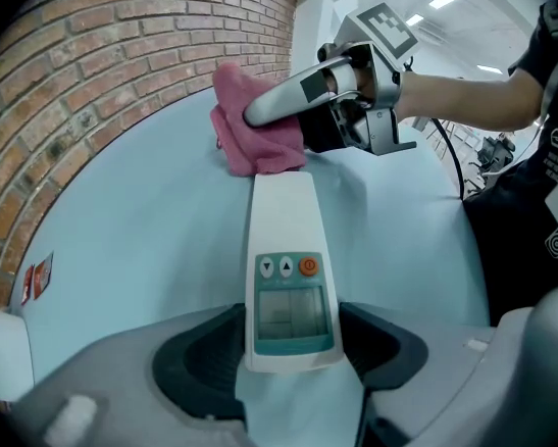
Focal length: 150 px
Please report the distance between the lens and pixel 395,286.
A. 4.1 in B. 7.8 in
A. 4.1 in

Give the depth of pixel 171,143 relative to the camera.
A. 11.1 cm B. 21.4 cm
B. 21.4 cm

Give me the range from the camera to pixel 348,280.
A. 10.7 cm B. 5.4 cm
A. 10.7 cm

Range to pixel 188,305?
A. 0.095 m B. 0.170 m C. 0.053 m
A. 0.095 m

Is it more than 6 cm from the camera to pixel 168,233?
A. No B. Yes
B. Yes

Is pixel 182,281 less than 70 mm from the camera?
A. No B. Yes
A. No

